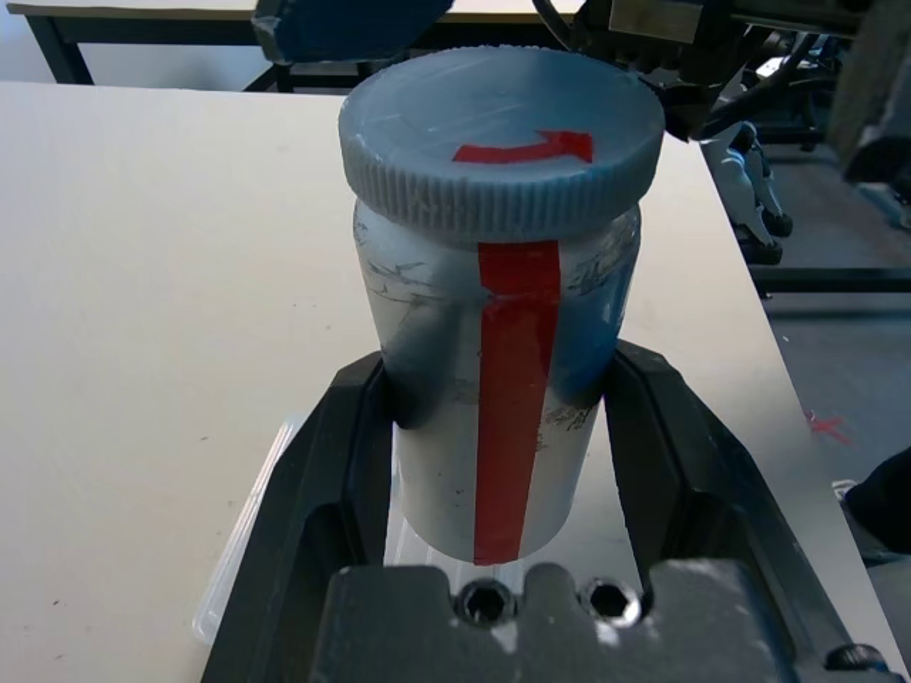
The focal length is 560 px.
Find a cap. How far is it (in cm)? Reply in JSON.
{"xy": [473, 143], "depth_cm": 7.8}
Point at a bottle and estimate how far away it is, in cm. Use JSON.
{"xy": [501, 164], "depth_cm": 7.4}
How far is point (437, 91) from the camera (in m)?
0.088
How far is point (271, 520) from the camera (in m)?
0.079
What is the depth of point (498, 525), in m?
0.127
